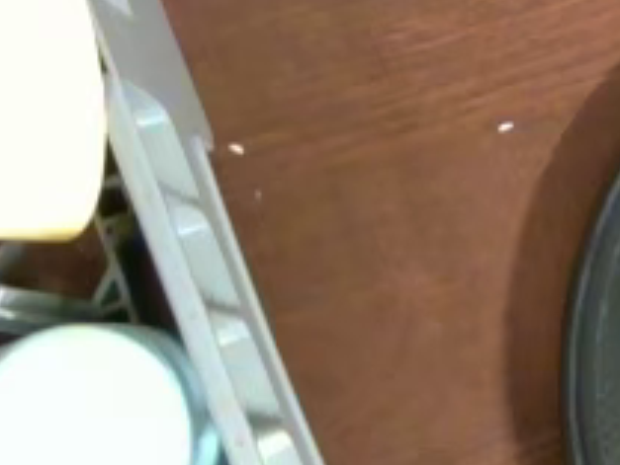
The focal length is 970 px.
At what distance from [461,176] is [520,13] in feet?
0.251

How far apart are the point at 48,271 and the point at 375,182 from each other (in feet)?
0.425

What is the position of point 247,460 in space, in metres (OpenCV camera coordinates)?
(-0.016, 0.066, 0.292)

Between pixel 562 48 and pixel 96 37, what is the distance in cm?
19.0

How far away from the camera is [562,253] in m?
0.389

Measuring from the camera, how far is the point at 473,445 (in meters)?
0.382

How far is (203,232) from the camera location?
1.137ft

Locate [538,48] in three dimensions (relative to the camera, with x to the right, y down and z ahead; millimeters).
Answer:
(97, -79, 404)

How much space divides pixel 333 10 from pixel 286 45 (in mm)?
25

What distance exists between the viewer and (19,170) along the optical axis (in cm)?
31.5

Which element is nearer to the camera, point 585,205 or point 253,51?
point 585,205

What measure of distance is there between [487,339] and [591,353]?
0.043 metres

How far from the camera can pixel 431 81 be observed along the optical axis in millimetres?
409

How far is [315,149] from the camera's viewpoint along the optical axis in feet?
1.349

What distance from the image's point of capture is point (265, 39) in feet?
1.385

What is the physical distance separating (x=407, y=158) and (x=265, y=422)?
0.131 metres

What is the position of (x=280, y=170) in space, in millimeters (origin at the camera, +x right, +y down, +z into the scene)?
(-10, -26, 412)

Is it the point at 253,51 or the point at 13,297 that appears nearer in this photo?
the point at 13,297

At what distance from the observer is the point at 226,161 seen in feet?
1.362

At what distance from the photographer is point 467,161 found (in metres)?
0.401
